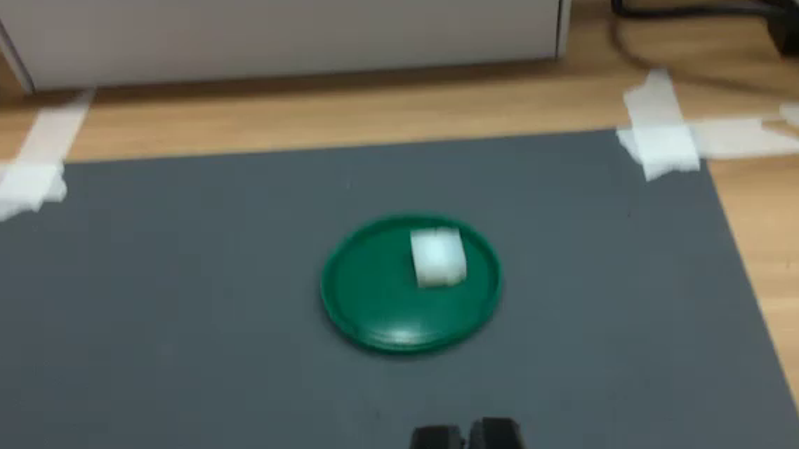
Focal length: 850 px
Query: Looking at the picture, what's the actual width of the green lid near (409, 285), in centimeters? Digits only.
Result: 8.7
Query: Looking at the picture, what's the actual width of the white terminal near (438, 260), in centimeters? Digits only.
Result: 2.6
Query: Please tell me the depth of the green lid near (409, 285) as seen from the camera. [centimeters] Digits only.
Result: 41.5
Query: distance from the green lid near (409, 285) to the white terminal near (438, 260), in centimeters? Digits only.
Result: 2.0
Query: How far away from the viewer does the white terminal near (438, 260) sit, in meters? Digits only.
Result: 0.422
